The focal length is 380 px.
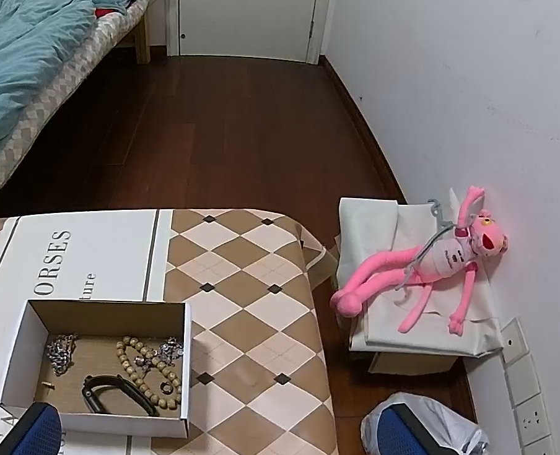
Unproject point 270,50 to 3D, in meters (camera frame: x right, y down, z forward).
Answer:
(-0.022, -1.123, 2.235)

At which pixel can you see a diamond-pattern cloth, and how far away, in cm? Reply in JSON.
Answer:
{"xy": [258, 372], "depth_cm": 39.1}

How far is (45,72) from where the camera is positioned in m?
0.777

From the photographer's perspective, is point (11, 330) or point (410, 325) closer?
point (11, 330)

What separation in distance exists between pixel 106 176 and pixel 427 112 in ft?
3.611

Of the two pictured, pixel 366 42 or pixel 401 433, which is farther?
pixel 366 42

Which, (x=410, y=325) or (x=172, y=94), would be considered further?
(x=172, y=94)

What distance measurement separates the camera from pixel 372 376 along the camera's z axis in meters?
0.872

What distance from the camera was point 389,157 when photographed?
142.4 cm

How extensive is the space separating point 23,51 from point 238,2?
5.147 feet

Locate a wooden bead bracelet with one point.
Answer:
[153,366]

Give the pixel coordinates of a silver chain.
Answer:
(61, 353)

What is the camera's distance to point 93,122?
1528mm

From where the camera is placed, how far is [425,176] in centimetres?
113.9

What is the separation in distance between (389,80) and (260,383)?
52.49 inches

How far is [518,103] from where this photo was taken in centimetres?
69.3

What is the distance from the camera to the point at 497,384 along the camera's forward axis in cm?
71.3

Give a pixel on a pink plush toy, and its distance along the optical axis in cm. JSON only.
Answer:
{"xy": [438, 259], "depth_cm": 82.2}

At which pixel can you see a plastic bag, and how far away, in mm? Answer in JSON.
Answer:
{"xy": [445, 420], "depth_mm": 655}

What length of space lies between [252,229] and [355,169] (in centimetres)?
105.8

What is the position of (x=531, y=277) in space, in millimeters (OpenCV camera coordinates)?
(523, 74, 661)

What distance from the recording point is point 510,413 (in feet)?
2.102

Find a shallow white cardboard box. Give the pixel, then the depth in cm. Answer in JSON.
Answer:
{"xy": [16, 356], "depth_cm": 28.9}
